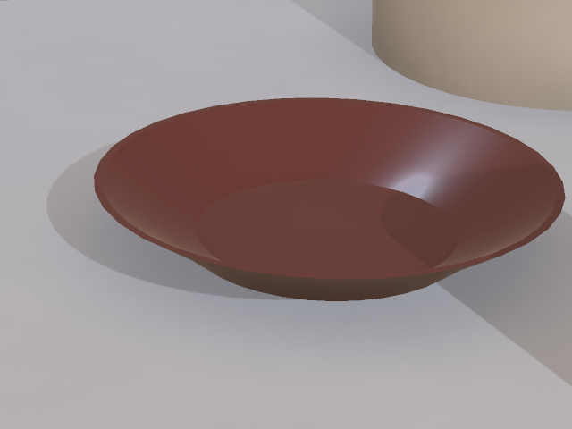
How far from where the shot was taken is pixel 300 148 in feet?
2.523

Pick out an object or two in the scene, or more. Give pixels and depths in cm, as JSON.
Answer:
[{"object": "plate", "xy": [329, 194], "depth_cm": 74.7}]

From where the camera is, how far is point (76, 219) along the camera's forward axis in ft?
2.396

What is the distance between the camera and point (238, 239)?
2.322 ft

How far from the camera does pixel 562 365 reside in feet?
2.080

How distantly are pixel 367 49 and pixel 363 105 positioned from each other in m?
0.138

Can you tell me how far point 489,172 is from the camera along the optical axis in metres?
0.741

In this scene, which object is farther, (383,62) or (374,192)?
(383,62)

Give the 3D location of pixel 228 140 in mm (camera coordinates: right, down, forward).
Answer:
(-22, -28, 763)

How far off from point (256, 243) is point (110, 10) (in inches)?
11.23

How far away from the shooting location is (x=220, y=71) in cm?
88.1

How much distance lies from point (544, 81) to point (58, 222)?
0.230 meters

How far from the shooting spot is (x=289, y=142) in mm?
770

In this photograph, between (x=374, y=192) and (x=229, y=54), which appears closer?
(x=374, y=192)

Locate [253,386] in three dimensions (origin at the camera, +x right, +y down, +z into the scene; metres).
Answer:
(-0.010, 0.053, 0.617)

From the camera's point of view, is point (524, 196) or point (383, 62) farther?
point (383, 62)

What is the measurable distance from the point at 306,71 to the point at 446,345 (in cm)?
26.6

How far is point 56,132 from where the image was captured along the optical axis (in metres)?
0.809
